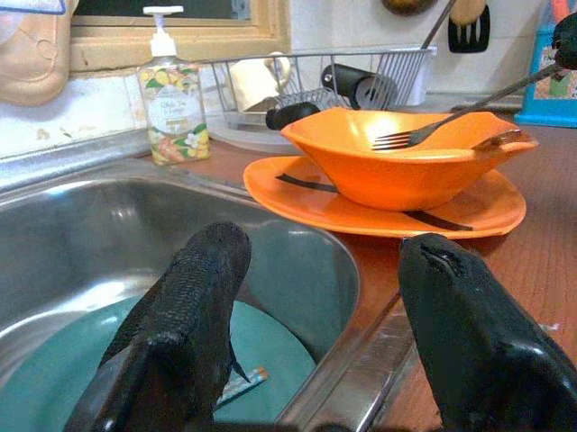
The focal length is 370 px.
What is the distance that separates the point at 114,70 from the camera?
1.681 ft

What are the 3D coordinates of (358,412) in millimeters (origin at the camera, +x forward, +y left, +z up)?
(144, -27, -78)

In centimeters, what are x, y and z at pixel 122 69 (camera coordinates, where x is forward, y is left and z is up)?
(52.1, 24.3, 21.2)

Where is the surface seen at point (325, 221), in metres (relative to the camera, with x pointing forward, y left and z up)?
(0.244, -0.023, -0.003)

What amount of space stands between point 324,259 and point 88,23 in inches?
18.98

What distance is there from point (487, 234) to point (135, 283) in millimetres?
389

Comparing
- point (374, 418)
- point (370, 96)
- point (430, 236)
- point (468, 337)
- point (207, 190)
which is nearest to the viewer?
point (468, 337)

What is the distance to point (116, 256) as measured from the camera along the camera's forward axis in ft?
1.44

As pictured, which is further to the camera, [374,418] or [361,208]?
[361,208]

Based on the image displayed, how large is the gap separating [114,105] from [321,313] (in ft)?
1.38

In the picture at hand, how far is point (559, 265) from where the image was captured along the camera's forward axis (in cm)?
23.1

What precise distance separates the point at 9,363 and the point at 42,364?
0.02 m

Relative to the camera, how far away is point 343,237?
0.27 meters

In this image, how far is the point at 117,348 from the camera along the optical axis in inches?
2.52

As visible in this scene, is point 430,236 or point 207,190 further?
point 207,190

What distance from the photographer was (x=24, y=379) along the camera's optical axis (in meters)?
0.27

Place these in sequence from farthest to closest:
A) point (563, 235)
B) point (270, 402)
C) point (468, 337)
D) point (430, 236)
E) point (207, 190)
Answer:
1. point (207, 190)
2. point (270, 402)
3. point (563, 235)
4. point (430, 236)
5. point (468, 337)

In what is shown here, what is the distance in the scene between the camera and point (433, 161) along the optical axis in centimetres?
21.6

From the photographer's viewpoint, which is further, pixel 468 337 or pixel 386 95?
pixel 386 95

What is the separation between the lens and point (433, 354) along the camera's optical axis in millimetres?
80

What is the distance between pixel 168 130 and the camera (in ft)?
1.50

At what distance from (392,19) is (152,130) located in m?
0.62

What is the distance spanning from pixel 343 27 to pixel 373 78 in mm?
361
